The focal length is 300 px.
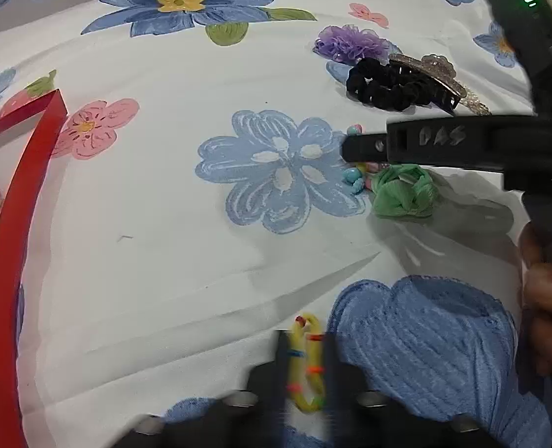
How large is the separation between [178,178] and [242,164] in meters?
0.039

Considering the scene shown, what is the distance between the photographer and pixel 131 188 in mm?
168

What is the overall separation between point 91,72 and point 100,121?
0.099m

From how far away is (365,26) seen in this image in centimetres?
39.7

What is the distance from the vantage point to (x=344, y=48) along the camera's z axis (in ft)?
0.941

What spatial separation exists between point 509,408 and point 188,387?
15.5 cm

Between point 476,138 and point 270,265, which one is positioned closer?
point 476,138

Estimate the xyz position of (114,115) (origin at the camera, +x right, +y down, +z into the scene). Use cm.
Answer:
(-13.1, -9.0, 21.1)

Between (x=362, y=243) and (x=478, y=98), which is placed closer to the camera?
(x=362, y=243)

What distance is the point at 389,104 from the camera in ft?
0.774

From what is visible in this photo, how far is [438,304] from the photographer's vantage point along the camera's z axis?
123 mm

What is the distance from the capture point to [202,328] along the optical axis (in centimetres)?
12.0

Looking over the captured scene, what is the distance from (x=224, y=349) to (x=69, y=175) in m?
0.162

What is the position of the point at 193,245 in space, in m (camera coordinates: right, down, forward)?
(-0.041, 0.010, 0.147)

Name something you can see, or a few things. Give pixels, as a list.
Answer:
- yellow band (308, 359)

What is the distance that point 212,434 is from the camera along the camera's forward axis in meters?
0.059

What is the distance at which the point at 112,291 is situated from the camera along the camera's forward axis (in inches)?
5.03
